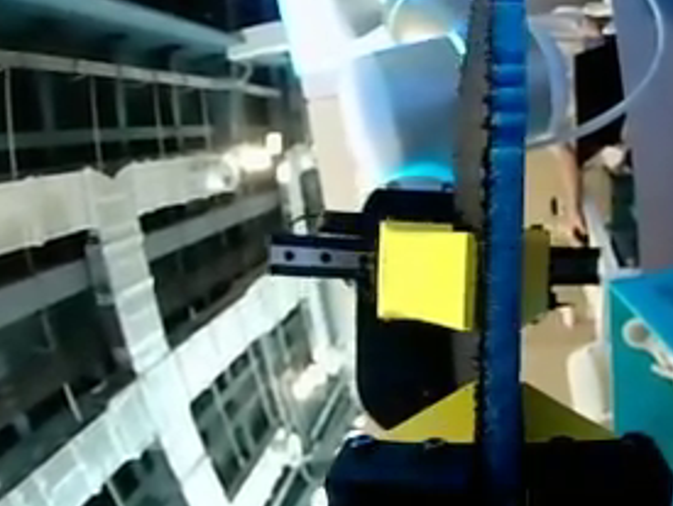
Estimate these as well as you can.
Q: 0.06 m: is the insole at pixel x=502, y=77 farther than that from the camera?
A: Yes.
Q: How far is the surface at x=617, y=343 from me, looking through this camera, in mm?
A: Around 669 mm.
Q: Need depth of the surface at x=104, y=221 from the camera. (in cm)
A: Around 465.1 cm.
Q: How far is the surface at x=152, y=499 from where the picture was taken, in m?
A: Around 4.766 m.
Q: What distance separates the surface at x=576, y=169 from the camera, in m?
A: Around 1.781 m.
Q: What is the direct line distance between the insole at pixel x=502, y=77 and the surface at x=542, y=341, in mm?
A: Around 2876 mm.
